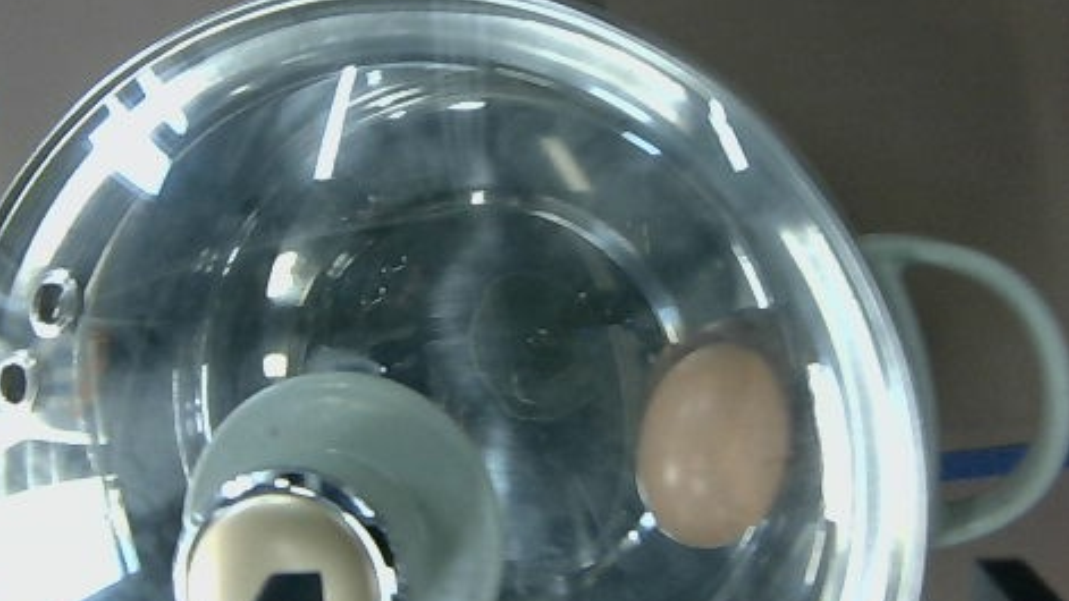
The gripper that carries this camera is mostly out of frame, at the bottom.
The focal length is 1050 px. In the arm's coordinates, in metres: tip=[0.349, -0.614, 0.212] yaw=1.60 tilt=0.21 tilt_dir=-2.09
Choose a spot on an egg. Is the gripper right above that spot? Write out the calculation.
Egg: at (713, 454)
Going straight down, the gripper lands at: (690, 422)
Error right in the picture ≈ 0.007 m
Error up in the picture ≈ -0.008 m
Picture right, in the arm's axes = (cos(yaw), sin(yaw)) = (cos(1.60), sin(1.60)) = (-0.029, 1.000)
Picture up, in the arm's axes = (-sin(yaw), cos(yaw)) = (-1.000, -0.029)
Move = error right * picture right + error up * picture up = 0.007 * (-0.029, 1.000) + (-0.008) * (-1.000, -0.029) = (0.008, 0.007) m
Goal = tip + move = (0.349, -0.614) + (0.008, 0.007) = (0.357, -0.607) m
Distance to move = sqrt(0.008^2 + 0.007^2) = 0.011 m
Lined up (within 0.02 m)? 0.011 < 0.02, so yes
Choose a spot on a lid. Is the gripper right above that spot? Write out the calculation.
Lid: at (557, 325)
Going straight down, the gripper lands at: (690, 422)
Error right in the picture ≈ -0.040 m
Error up in the picture ≈ 0.024 m
Picture right, in the arm's axes = (cos(yaw), sin(yaw)) = (cos(1.60), sin(1.60)) = (-0.029, 1.000)
Picture up, in the arm's axes = (-sin(yaw), cos(yaw)) = (-1.000, -0.029)
Move = error right * picture right + error up * picture up = -0.040 * (-0.029, 1.000) + 0.024 * (-1.000, -0.029) = (-0.023, -0.041) m
Goal = tip + move = (0.349, -0.614) + (-0.023, -0.041) = (0.326, -0.655) m
Distance to move = sqrt((-0.023)^2 + (-0.041)^2) = 0.047 m
Lined up (within 0.02 m)? 0.047 >= 0.02, so no
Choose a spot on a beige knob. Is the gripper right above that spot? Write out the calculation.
Beige knob: at (259, 538)
Going straight down, the gripper lands at: (690, 422)
Error right in the picture ≈ -0.069 m
Error up in the picture ≈ 0.000 m
Picture right, in the arm's axes = (cos(yaw), sin(yaw)) = (cos(1.60), sin(1.60)) = (-0.029, 1.000)
Picture up, in the arm's axes = (-sin(yaw), cos(yaw)) = (-1.000, -0.029)
Move = error right * picture right + error up * picture up = -0.069 * (-0.029, 1.000) + 0.000 * (-1.000, -0.029) = (0.002, -0.069) m
Goal = tip + move = (0.349, -0.614) + (0.002, -0.069) = (0.351, -0.683) m
Distance to move = sqrt(0.002^2 + (-0.069)^2) = 0.069 m
Lined up (within 0.02 m)? 0.069 >= 0.02, so no
